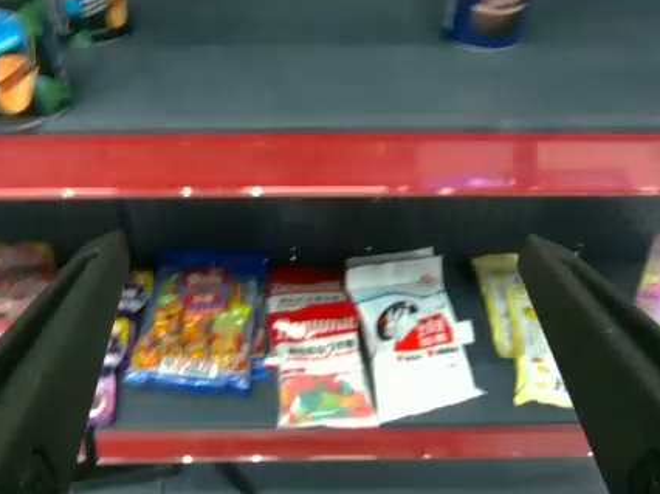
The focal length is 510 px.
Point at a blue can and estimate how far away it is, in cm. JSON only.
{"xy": [484, 17], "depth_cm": 40.8}
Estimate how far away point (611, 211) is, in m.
0.765
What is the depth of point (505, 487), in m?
0.969
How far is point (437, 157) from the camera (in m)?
0.333
